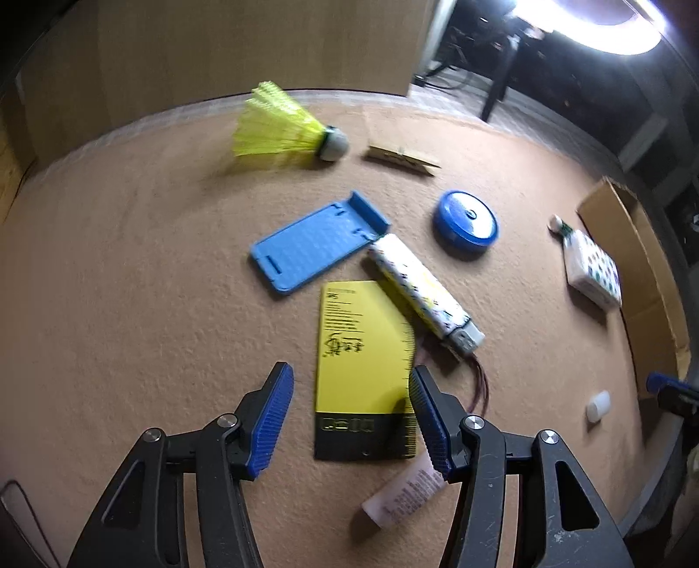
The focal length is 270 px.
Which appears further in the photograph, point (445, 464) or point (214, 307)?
point (214, 307)

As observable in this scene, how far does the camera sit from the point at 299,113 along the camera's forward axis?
0.15 meters

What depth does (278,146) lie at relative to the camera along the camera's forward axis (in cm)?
16.3

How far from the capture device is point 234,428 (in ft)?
0.24

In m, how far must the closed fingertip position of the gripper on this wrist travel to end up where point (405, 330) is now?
0.04

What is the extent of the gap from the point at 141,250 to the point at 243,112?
11.2cm

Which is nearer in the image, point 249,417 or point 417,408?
point 249,417

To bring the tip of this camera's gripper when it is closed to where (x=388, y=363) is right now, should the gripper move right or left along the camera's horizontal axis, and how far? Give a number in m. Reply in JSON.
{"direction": "right", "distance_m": 0.019}

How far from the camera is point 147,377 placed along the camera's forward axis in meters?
0.11

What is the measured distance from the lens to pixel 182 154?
174mm

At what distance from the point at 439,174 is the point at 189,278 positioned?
0.20 m

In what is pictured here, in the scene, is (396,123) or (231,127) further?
(396,123)

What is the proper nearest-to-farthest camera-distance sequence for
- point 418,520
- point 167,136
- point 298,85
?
point 418,520
point 167,136
point 298,85

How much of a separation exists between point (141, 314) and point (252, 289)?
2.88 inches

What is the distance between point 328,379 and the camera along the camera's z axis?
0.417ft

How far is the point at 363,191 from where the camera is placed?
0.18m

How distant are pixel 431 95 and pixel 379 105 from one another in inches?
4.39

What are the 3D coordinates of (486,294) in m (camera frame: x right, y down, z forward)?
(0.090, -0.002, 0.162)

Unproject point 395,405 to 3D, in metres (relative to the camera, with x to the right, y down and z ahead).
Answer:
(0.022, 0.054, 0.126)

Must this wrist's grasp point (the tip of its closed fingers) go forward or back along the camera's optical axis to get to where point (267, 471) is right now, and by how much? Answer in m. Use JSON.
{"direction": "back", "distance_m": 0.025}

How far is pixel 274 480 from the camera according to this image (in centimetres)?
10.4

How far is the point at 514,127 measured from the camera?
30.3 centimetres

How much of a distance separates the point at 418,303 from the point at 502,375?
73 mm

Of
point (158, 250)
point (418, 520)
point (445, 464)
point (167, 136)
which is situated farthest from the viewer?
point (167, 136)

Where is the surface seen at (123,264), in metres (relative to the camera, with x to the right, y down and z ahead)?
(-0.152, -0.022, 0.131)

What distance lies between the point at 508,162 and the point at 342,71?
8.54 inches

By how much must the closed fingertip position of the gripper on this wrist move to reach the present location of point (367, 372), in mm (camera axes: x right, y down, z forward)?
(8, 3, 0)
